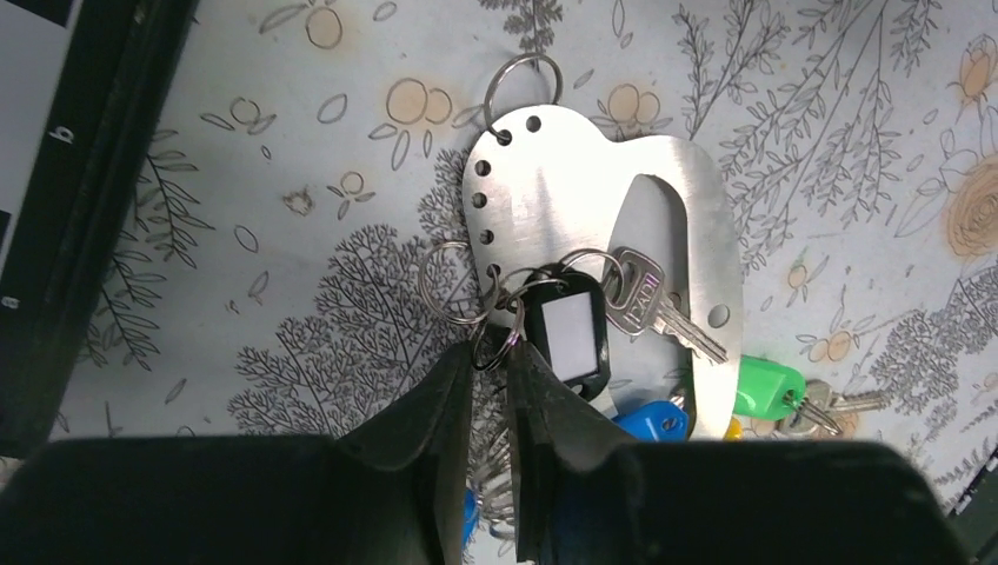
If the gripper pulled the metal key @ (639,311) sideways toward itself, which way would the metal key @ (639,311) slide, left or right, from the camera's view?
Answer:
left
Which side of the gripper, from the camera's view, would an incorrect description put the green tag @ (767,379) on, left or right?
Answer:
left
